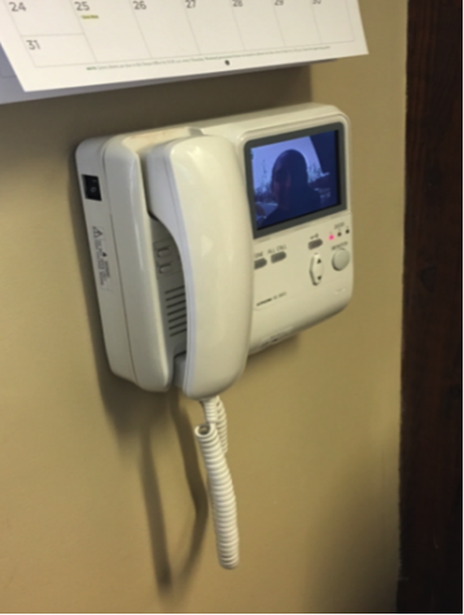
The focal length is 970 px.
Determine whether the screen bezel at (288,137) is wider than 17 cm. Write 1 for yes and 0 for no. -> 0
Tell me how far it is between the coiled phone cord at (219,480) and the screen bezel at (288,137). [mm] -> 266 mm
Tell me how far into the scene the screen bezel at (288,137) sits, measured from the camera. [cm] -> 72.3 cm
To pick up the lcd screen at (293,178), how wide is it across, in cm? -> 7.7 cm
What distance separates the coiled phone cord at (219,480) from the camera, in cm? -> 74.5 cm
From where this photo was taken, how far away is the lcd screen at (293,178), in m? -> 0.743 m
